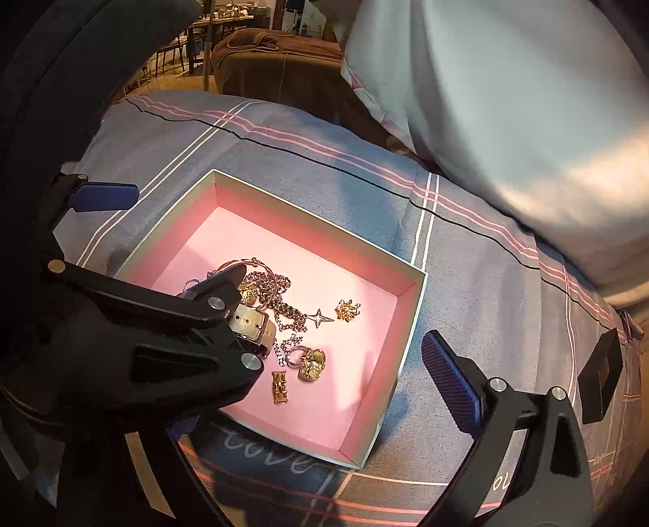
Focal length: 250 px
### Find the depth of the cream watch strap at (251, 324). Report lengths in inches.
5.2

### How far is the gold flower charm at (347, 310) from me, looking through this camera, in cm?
20.5

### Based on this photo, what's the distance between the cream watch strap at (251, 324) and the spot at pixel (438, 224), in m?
0.245

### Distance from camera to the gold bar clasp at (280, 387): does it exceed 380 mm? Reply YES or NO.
NO

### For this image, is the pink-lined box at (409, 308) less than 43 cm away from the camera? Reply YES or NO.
YES

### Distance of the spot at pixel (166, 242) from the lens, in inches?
6.9

